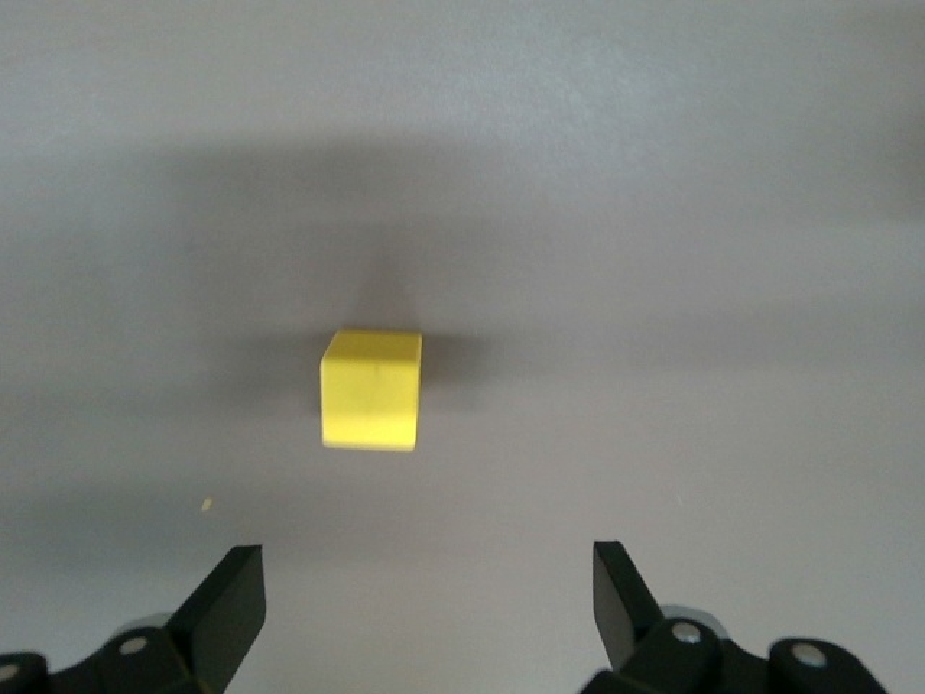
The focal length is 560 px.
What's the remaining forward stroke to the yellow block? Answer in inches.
4.6 in
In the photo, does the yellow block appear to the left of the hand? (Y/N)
Y
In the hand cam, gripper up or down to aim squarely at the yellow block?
up
